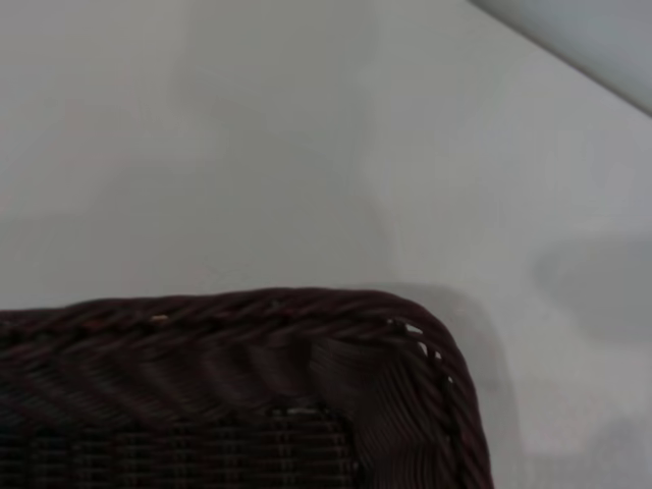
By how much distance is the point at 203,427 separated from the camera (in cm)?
32.7

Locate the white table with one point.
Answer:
(254,133)

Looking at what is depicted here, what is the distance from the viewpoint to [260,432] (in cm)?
32.7

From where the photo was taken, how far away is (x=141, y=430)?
32.5cm
